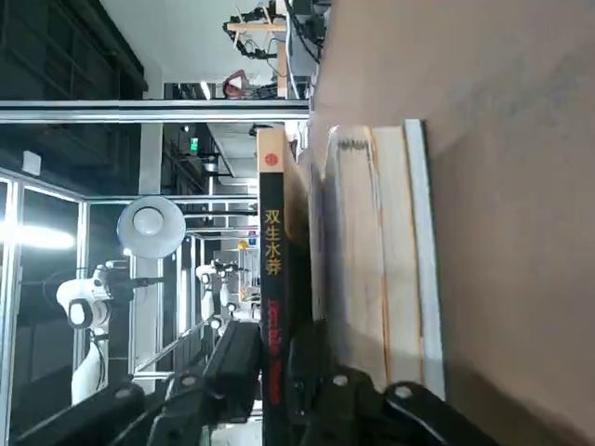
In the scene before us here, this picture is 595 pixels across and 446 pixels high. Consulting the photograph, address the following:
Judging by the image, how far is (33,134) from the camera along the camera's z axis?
11.049 feet

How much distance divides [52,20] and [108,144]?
1.385 metres

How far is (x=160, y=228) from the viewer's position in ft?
2.097

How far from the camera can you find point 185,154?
568.2 centimetres

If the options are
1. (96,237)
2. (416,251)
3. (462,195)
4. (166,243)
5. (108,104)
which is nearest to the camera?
(462,195)

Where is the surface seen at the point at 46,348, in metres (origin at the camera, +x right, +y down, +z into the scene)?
(-2.493, 1.202, 3.504)

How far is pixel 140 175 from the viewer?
5353 millimetres

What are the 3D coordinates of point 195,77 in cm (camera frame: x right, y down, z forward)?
(-177.2, -253.0, 605.6)

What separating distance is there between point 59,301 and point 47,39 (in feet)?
12.257

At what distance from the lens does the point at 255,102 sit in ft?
2.769

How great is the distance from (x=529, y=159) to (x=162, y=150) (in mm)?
5873

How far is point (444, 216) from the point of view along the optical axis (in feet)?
0.563

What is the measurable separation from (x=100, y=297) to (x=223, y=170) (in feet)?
15.286

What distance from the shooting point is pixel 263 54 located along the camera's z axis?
197.1 cm

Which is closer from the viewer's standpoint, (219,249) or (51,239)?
(51,239)

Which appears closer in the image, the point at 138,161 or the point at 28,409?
the point at 28,409

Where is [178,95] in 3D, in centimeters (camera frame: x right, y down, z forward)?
(-220.5, -237.5, 644.9)

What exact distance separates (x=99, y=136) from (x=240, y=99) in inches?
169.28

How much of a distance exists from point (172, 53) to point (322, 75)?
5698mm

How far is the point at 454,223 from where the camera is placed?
6.38 inches

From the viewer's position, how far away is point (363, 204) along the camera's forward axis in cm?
18.1

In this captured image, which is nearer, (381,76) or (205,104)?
(381,76)

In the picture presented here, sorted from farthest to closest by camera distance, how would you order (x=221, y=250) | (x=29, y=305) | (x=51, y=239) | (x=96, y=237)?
(x=221, y=250) → (x=96, y=237) → (x=29, y=305) → (x=51, y=239)
